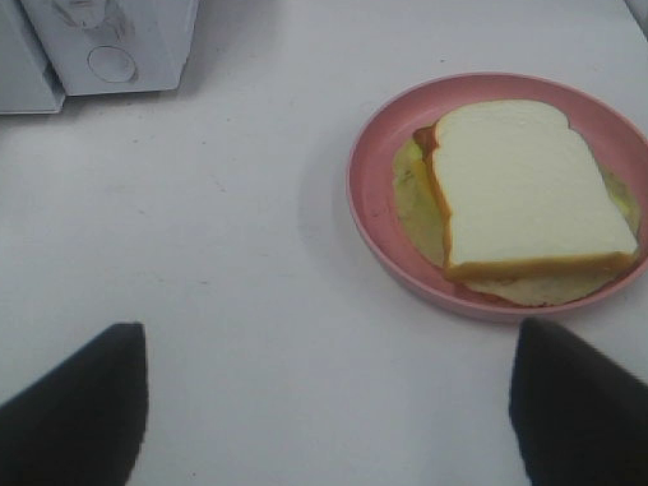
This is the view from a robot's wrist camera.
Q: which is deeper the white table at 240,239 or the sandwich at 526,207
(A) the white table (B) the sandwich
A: (A) the white table
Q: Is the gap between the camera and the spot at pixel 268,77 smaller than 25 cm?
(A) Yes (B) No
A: (B) No
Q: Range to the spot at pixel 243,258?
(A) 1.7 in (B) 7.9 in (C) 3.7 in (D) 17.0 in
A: (D) 17.0 in
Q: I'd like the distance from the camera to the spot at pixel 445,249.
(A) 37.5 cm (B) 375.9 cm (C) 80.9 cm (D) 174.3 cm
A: (A) 37.5 cm
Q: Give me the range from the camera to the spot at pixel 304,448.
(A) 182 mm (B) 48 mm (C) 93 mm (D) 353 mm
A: (D) 353 mm
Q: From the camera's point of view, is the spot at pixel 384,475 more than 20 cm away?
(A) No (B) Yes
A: (B) Yes
